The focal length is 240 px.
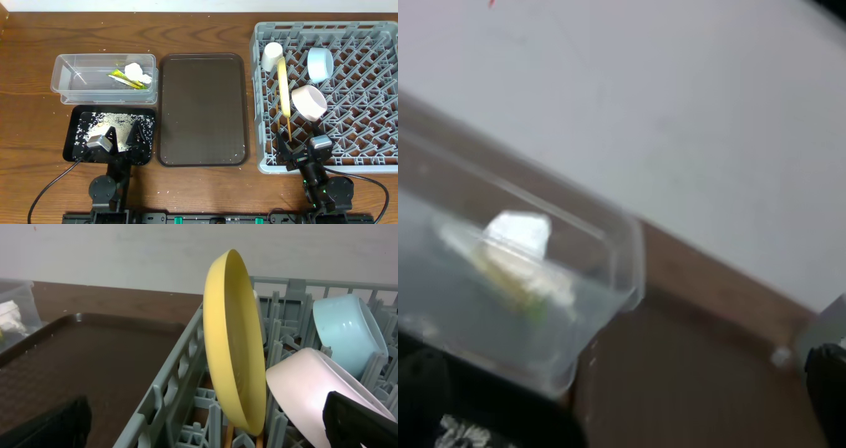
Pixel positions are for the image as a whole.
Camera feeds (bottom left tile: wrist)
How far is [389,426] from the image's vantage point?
0.215 ft

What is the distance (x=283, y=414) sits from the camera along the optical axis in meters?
0.192

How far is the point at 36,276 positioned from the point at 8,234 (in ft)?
0.454

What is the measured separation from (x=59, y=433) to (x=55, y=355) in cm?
39.3

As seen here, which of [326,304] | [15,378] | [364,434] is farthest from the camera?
[15,378]

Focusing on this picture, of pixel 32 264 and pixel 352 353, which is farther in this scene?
pixel 32 264

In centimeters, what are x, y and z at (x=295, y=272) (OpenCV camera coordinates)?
(22.3, -14.7, 53.6)

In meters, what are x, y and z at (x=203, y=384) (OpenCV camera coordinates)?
(0.007, 0.070, 0.340)

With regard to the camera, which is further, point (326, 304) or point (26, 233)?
point (26, 233)

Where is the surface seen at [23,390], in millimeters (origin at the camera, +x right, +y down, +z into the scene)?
(-255, 79, 347)

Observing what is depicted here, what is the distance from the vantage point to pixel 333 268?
0.510 meters

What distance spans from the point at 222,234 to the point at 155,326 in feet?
0.873

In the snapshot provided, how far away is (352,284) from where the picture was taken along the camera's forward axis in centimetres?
40.9

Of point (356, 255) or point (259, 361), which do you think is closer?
point (259, 361)

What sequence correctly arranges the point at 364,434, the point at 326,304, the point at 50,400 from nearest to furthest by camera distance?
the point at 364,434 < the point at 326,304 < the point at 50,400

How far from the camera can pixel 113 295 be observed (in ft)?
2.147

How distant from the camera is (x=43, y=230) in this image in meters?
0.677

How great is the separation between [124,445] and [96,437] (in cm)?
14.0

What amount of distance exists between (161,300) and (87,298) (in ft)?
0.682

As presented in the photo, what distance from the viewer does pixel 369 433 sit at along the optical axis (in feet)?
0.223

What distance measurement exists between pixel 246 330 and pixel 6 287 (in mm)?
477

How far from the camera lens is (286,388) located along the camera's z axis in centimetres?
19.9

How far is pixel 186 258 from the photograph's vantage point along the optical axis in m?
0.596
